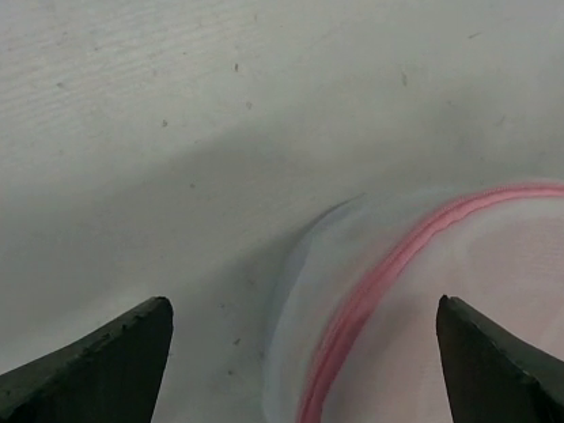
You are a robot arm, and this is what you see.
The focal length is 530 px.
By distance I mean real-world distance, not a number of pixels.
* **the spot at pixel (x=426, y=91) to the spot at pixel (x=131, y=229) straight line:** 18.3 cm.
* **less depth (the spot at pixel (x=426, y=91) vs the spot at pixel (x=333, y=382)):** The spot at pixel (x=333, y=382).
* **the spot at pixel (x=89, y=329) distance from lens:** 24.1 cm.
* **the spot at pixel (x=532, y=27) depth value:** 34.2 cm.
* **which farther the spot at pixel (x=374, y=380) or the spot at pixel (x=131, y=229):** The spot at pixel (x=131, y=229).
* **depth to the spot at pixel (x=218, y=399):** 26.9 cm.
